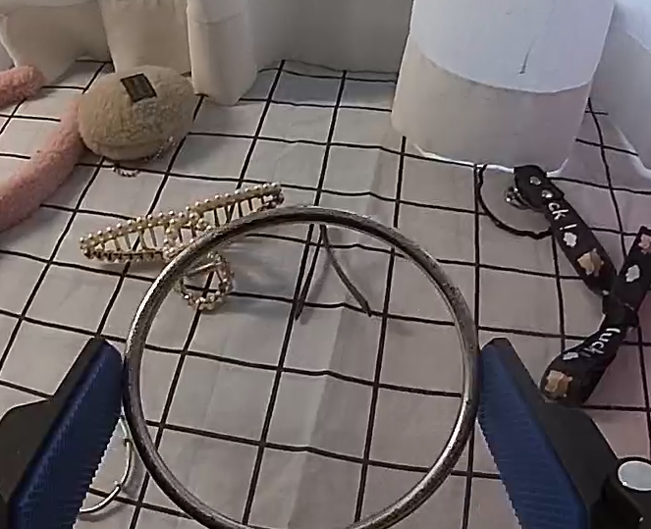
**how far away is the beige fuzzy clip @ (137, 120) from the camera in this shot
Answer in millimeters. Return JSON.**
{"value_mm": 344}

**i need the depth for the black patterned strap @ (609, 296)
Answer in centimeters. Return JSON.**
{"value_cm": 30.2}

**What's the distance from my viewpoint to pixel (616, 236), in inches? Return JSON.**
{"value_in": 13.5}

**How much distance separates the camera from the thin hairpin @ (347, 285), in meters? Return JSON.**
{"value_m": 0.313}

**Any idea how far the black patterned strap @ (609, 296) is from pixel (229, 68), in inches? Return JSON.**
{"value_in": 10.8}

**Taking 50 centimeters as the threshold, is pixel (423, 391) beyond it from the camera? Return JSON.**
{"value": false}

